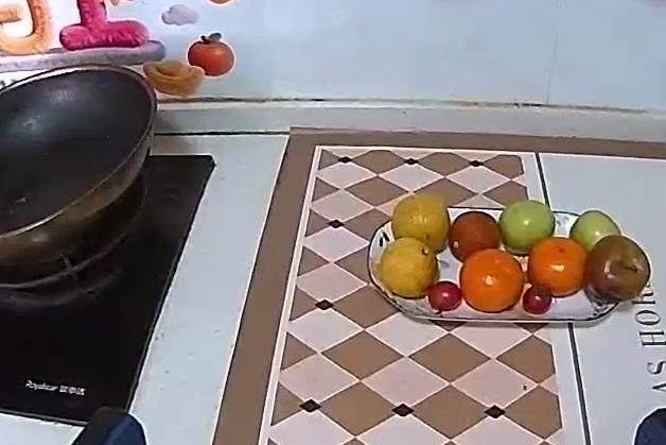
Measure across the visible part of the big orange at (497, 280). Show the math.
Real size ≈ 6.4 cm
Endpoints: (459, 280), (524, 280)
Size in pixels = 524 − 459 = 65 px
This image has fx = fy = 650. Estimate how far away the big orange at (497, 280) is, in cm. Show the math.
Distance from the camera = focal length × real size ÷ size in pixels = 650 × 6.4 ÷ 65 = 64.0 cm
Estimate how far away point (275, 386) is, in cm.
59.7
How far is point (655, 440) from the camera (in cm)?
10.6
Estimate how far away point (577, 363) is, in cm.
61.5
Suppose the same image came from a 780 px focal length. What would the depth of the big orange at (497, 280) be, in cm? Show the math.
Distance from the camera = focal length × real size ÷ size in pixels = 780 × 6.4 ÷ 65 = 76.8 cm
